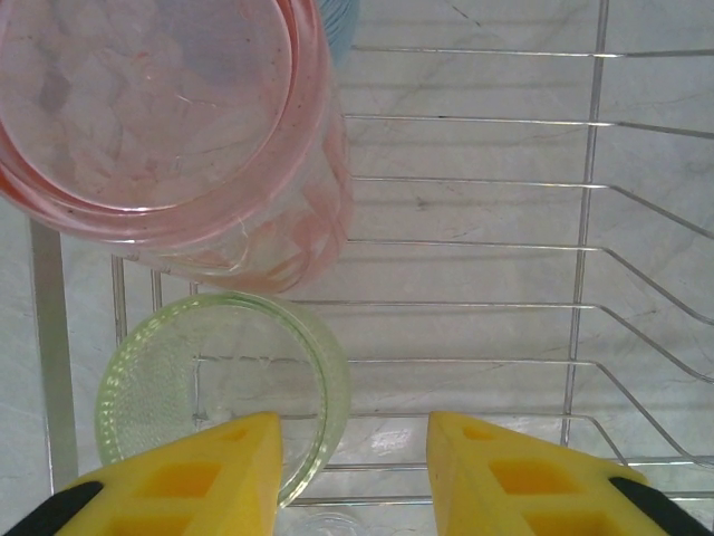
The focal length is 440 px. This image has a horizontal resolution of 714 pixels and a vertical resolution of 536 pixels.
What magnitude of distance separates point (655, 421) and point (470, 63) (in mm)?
239

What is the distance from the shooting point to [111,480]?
63 millimetres

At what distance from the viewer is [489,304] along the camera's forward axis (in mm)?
247

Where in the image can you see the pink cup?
[167, 123]

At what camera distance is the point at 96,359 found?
9.38 inches

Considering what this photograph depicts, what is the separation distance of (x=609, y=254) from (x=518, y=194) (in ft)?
0.21

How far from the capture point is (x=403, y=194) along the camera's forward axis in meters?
0.24

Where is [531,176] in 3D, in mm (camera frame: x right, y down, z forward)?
(99, -51, 239)

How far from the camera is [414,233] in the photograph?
0.24m

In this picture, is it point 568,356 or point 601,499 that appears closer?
point 601,499

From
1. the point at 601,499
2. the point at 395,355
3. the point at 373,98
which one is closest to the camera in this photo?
the point at 601,499

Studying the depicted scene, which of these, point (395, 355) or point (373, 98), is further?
point (395, 355)

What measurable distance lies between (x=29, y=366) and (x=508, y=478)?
0.26 m

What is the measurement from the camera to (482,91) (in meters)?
0.23

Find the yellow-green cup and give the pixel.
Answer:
[218,385]

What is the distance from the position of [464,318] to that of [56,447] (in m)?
0.24

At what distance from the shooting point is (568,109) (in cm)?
23.5

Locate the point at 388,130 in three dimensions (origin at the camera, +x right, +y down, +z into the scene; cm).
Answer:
(2.0, -7.3, 23.1)

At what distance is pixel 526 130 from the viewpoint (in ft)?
0.77
